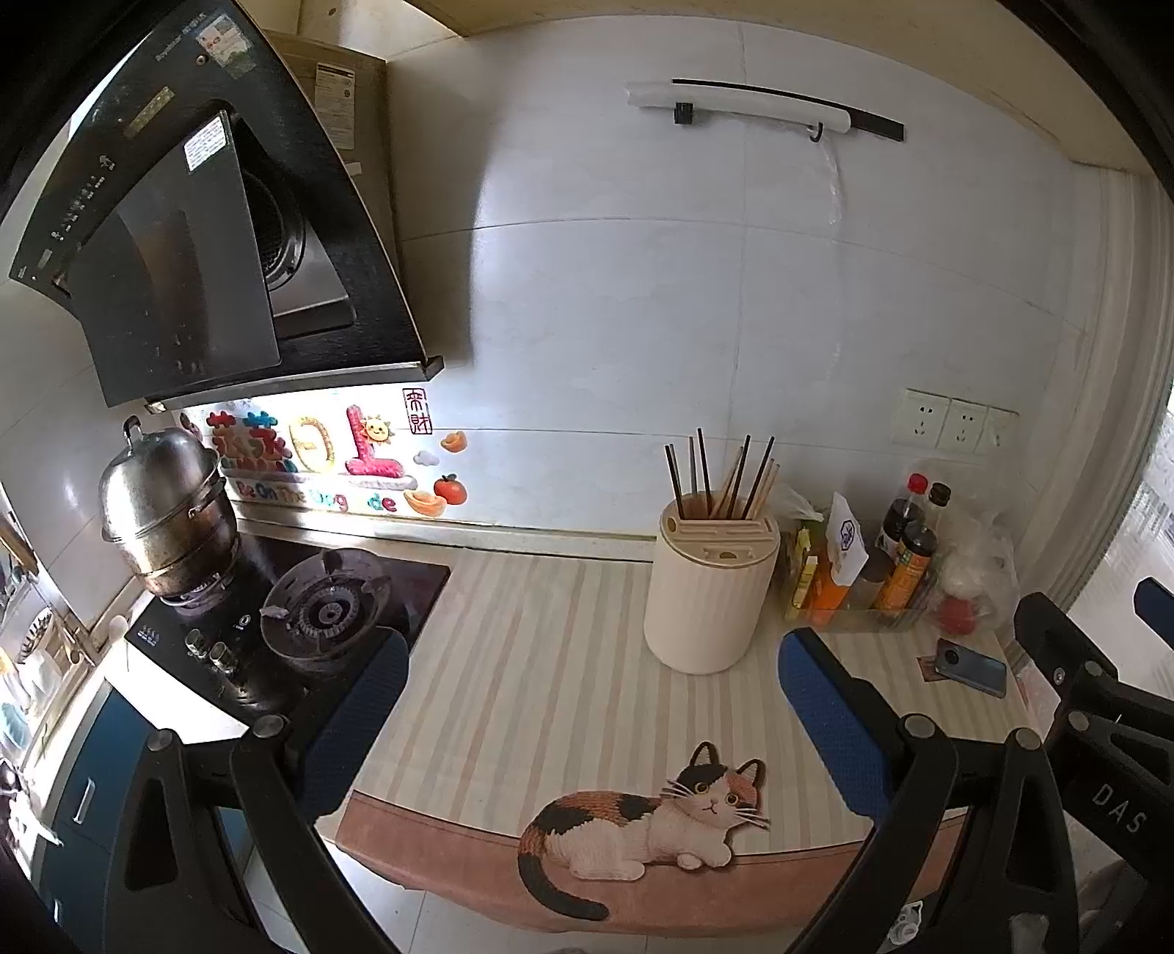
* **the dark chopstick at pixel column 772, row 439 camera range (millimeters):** 586
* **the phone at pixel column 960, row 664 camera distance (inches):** 19.6
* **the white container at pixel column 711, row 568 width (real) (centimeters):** 13.7
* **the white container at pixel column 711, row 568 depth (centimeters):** 45.2
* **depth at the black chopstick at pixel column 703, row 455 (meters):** 0.541
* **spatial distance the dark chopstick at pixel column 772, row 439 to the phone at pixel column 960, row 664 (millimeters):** 489
